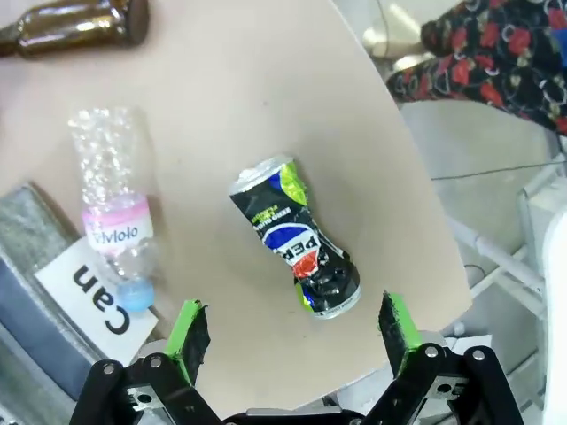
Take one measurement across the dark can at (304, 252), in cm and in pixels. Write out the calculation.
Physical size ≈ 12.9 cm
Opposite edges: (255, 168), (340, 313)
Size in pixels = √((340 − 255)² + (313 − 168)²) = 168 px
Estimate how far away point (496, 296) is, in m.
1.414
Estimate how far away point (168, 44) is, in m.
0.227
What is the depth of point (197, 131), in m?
0.250
